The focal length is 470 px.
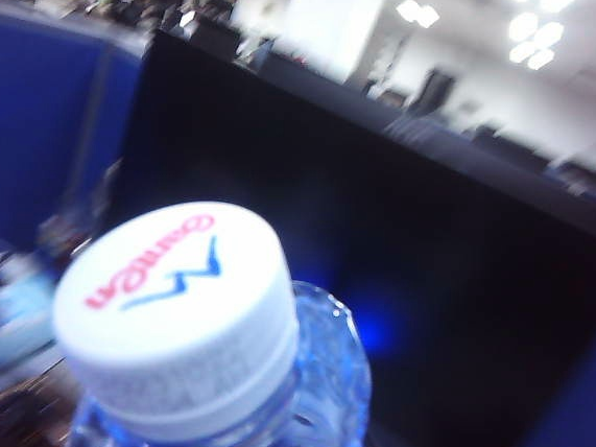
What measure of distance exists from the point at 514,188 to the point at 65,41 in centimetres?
74.5

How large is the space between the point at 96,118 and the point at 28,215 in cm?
22.4

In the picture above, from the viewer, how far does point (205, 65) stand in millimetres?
601

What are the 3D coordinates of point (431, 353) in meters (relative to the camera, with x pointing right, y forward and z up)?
(0.152, 0.547, -0.148)

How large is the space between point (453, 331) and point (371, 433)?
17.7 cm

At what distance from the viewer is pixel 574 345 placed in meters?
0.485

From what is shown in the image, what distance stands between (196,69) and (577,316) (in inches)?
20.35

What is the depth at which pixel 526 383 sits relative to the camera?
0.511 m

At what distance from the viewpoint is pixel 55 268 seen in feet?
3.007

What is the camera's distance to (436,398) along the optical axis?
0.555 meters

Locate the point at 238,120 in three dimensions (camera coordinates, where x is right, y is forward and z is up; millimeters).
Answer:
(-75, 596, 130)

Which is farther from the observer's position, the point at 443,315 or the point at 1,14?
the point at 1,14

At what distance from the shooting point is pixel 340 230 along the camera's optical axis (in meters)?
0.566

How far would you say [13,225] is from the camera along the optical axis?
871 millimetres

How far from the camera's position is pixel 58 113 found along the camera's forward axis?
82.3 cm

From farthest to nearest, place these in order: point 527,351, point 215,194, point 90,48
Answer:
point 90,48, point 215,194, point 527,351

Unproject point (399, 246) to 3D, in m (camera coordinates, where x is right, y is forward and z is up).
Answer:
(0.115, 0.541, -0.027)

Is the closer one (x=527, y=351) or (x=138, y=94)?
(x=527, y=351)

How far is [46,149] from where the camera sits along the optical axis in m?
0.842

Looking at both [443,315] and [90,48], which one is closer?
[443,315]

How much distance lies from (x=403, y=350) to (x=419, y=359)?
0.020m

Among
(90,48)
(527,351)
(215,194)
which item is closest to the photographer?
(527,351)

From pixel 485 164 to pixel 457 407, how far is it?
1.235 ft
